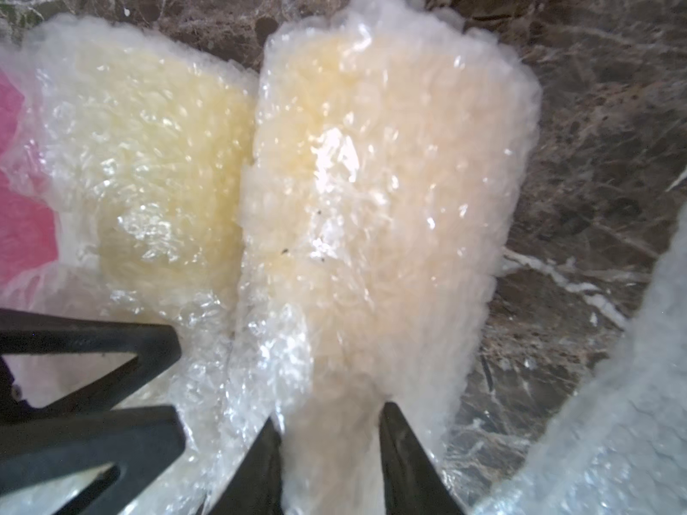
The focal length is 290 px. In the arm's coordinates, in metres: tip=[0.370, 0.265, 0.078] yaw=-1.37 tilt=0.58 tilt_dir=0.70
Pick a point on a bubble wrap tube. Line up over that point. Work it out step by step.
Bubble wrap tube: at (395, 138)
Spot straight below the gripper: (372, 360)
Error right in the image ≈ 0.021 m
Error up in the image ≈ 0.076 m
Image right, in the arm's axes = (cos(yaw), sin(yaw)) = (cos(-1.37), sin(-1.37)) = (0.199, -0.980)
Image up, in the arm's axes = (-sin(yaw), cos(yaw)) = (0.980, 0.199)
Move = error right × image right + error up × image up = 0.021 × (0.199, -0.980) + 0.076 × (0.980, 0.199) = (0.079, -0.005) m
Target = tip + move = (0.370, 0.265) + (0.079, -0.005) = (0.449, 0.260) m
Distance to move = √(0.079² + (-0.005)²) = 0.079 m
Lined up before the move (within 0.02 m)? 0.079 ≥ 0.02, so no
